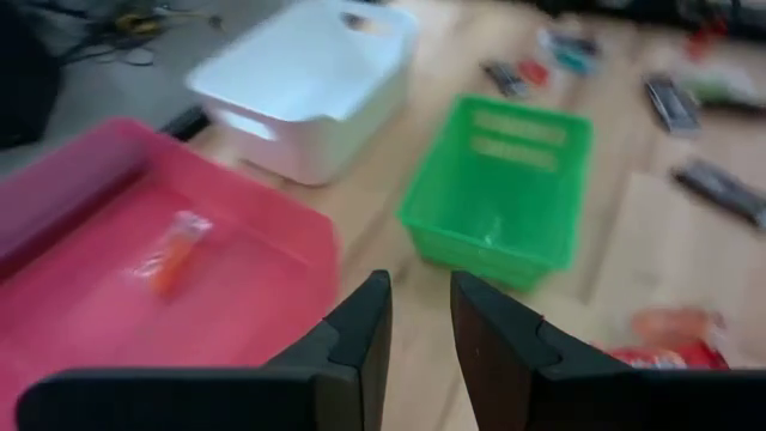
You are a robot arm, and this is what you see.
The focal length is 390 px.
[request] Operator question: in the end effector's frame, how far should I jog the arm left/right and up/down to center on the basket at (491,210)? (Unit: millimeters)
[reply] right by 78 millimeters and down by 49 millimeters
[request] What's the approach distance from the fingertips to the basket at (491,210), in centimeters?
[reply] approximately 21.5 centimeters
